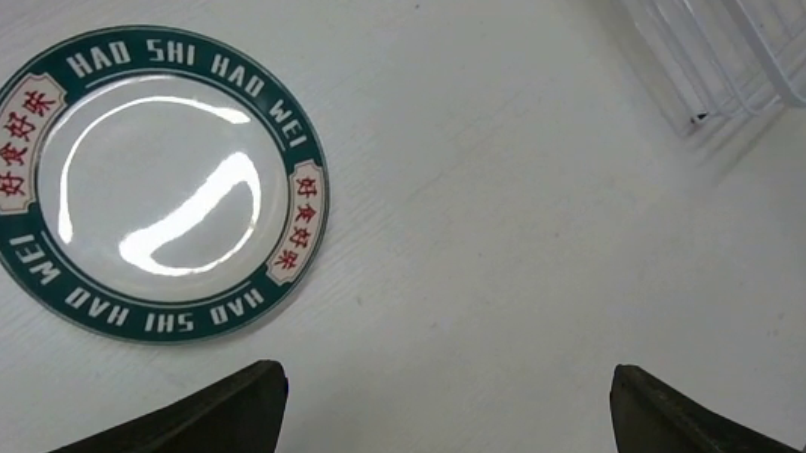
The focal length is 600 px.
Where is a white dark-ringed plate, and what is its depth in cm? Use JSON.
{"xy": [163, 187], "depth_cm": 35.0}
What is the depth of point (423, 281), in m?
0.407
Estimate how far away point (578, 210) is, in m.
0.451
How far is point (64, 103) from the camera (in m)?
0.327
